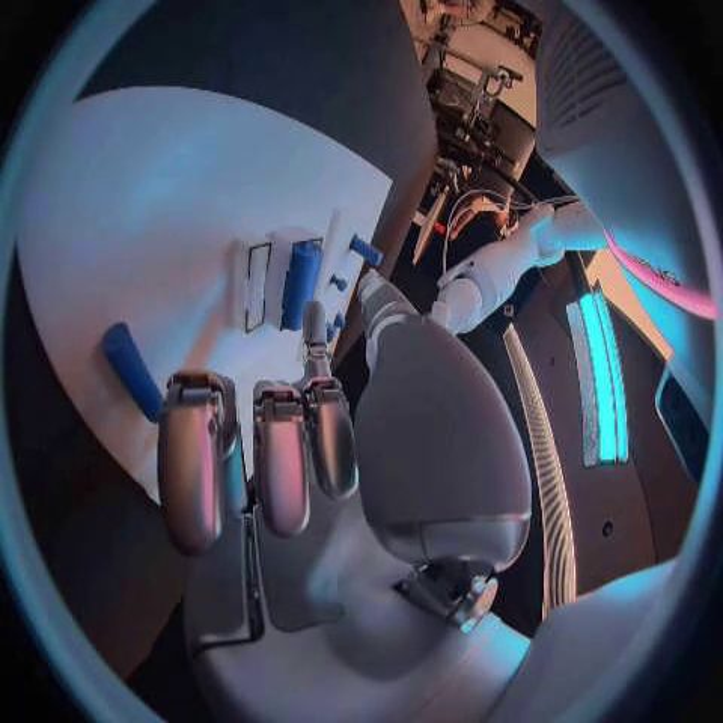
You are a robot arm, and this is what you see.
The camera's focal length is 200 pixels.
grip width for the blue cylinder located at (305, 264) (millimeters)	23
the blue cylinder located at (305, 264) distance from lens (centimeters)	14
